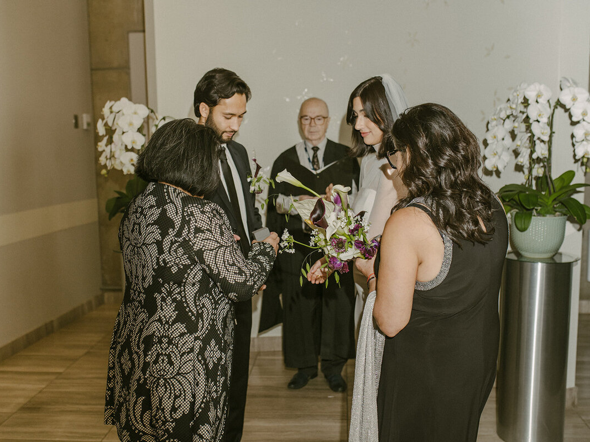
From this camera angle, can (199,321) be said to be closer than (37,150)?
Yes

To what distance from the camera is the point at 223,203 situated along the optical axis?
2.42m

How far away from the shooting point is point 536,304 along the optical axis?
8.73 feet

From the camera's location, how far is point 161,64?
3557 millimetres

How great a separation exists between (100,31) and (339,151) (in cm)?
317

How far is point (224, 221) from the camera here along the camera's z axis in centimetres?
175

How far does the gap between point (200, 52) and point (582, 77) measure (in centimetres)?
239

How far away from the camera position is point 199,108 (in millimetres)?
2505

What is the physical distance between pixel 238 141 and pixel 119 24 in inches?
94.6

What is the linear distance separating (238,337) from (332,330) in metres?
1.13

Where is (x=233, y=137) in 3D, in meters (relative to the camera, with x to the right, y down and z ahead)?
(-0.43, -0.58, 3.70)

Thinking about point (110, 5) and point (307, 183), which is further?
point (110, 5)

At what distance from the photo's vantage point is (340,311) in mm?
3499

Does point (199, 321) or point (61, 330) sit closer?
point (199, 321)

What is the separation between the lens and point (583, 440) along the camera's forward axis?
2774mm

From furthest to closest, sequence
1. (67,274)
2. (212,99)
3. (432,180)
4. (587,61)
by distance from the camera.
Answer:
(67,274) > (587,61) > (212,99) > (432,180)

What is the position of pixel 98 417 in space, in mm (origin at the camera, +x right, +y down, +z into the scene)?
(-1147, 1152, 3074)

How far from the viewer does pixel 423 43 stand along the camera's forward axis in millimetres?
3501

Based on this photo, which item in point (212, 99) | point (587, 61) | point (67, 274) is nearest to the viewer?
point (212, 99)

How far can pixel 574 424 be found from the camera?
9.69 feet

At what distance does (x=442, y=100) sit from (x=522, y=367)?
1.77 metres

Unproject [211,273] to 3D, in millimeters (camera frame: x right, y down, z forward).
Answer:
(-265, 166, 1671)

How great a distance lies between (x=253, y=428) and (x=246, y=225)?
3.85 ft
